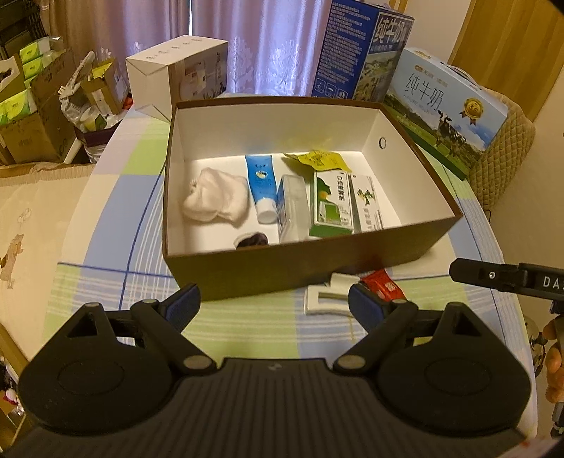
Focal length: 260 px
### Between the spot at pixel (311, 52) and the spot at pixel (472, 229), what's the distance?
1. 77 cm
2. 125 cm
2.

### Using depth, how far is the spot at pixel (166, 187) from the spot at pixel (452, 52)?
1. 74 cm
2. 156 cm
1.

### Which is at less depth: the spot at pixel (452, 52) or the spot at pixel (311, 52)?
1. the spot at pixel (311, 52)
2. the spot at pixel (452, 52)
2.

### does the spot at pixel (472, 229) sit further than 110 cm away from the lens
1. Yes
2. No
2.

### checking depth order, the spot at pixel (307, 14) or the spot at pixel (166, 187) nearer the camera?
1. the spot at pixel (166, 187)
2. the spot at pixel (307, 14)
1.

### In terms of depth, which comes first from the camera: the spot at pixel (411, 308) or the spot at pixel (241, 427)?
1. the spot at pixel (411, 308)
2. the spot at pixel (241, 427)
2.

